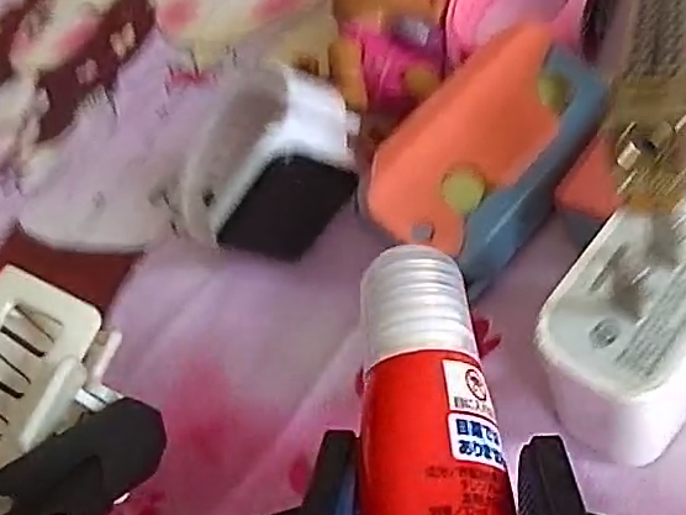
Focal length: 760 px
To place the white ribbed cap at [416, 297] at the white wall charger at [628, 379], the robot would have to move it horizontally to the right in the image.
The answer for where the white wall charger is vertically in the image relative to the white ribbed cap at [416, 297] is down.
